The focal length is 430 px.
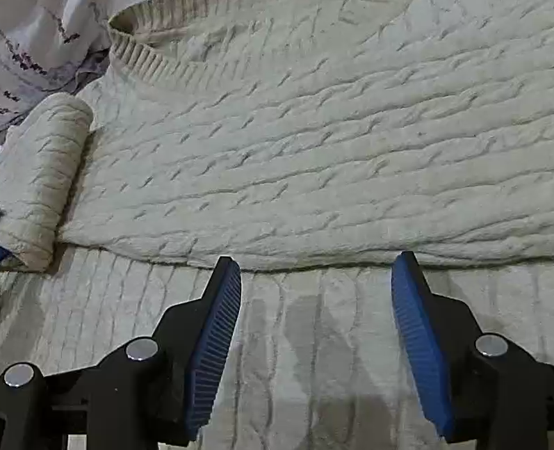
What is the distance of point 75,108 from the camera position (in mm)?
256

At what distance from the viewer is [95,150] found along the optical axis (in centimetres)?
25.9

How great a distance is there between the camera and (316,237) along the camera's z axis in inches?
5.91

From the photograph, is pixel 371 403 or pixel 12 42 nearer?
pixel 371 403

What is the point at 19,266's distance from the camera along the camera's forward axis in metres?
0.240

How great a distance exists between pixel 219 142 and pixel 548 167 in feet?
0.474

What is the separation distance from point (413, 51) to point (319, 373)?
13.4 centimetres

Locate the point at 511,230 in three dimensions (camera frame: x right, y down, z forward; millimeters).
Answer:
(70, 4, 115)

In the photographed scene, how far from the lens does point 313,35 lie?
20.5cm

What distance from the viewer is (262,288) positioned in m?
0.154

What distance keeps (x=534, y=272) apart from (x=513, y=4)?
121mm

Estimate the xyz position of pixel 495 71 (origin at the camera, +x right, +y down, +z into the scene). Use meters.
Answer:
(0.084, -0.057, 0.141)

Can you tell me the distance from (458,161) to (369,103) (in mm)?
48

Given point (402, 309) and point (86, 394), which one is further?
point (402, 309)

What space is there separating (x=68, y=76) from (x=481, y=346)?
0.377 m

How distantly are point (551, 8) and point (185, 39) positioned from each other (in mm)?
214

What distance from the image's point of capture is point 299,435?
4.82 inches

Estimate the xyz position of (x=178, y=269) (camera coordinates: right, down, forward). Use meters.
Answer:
(-0.042, 0.019, 0.178)

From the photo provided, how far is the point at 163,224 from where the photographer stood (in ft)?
0.623

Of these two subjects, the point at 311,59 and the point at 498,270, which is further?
the point at 311,59

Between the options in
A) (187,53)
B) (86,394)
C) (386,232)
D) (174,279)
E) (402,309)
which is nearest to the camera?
(86,394)

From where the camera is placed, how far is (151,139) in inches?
9.11

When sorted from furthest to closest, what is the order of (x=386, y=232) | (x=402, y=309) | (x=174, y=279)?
(x=174, y=279) > (x=386, y=232) > (x=402, y=309)
